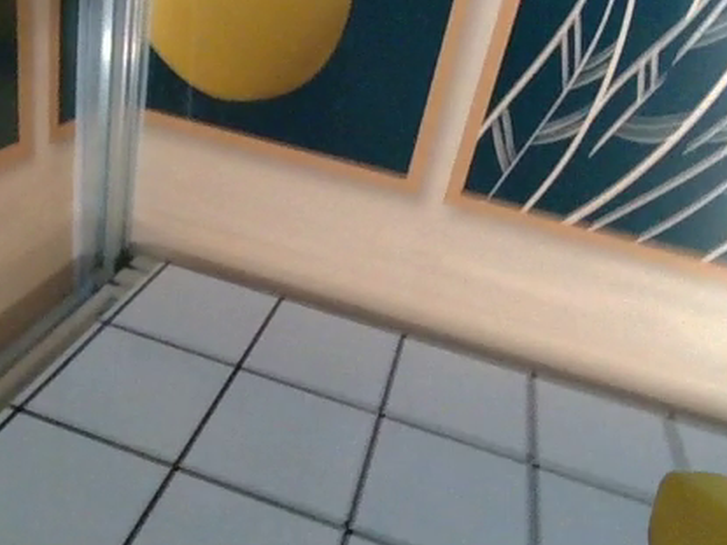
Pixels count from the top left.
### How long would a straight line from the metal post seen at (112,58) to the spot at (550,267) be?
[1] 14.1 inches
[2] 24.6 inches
1

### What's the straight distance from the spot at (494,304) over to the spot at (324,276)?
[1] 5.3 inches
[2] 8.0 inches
1

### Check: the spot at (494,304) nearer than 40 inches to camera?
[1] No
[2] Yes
2

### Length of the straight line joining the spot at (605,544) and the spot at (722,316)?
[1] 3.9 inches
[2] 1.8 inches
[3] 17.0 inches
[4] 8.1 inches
4

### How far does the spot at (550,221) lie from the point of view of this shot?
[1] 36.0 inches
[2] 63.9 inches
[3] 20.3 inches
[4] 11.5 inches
3

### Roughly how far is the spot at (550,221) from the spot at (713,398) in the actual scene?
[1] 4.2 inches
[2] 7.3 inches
2

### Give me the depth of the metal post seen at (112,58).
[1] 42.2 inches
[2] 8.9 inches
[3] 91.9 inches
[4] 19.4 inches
4

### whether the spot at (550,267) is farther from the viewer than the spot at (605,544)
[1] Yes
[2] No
1

